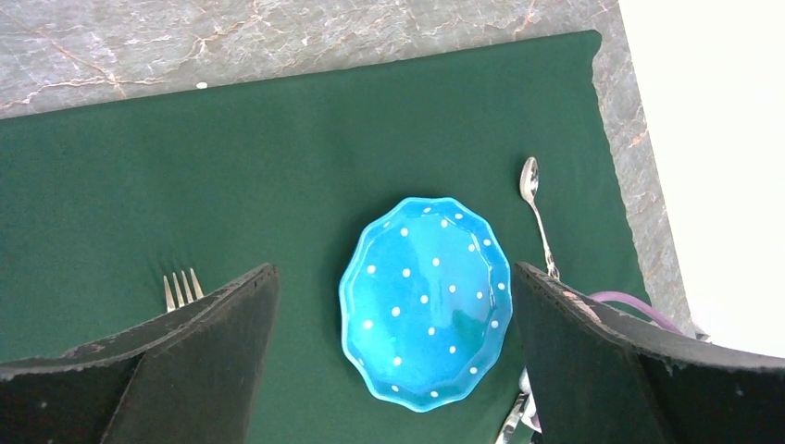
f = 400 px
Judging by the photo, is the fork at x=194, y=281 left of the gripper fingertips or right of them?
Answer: left
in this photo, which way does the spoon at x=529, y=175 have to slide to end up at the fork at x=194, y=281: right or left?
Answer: left
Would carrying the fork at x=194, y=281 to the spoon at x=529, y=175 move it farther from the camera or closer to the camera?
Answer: farther
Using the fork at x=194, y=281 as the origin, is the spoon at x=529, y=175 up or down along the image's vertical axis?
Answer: up
